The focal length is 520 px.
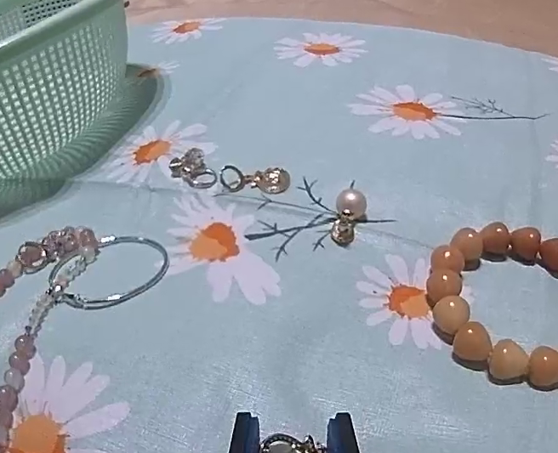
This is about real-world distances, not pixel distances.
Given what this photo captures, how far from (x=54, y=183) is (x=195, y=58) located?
0.490 feet

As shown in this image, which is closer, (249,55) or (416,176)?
(416,176)

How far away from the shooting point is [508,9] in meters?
0.427

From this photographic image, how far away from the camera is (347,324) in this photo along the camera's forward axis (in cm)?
15.9

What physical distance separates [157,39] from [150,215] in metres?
0.237

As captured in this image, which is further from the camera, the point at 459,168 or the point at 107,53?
the point at 107,53

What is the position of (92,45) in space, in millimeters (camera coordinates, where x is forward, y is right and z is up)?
(241, -93, 93)

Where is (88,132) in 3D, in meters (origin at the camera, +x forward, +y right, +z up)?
(0.273, -0.104, 0.054)

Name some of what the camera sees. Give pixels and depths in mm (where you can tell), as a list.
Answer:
- pearl earring (349, 207): 199 mm
- orange bead bracelet (527, 314)

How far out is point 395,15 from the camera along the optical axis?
0.393 m

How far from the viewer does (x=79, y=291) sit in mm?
179

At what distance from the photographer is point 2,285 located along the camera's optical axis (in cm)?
18.5

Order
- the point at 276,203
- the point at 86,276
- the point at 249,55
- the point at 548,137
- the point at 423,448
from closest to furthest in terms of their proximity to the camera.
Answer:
the point at 423,448, the point at 86,276, the point at 276,203, the point at 548,137, the point at 249,55

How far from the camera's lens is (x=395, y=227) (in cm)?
19.4

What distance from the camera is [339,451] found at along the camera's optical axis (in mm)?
102

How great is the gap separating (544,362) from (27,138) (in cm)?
24.2

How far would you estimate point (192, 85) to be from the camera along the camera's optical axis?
308 millimetres

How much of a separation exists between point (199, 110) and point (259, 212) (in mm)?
99
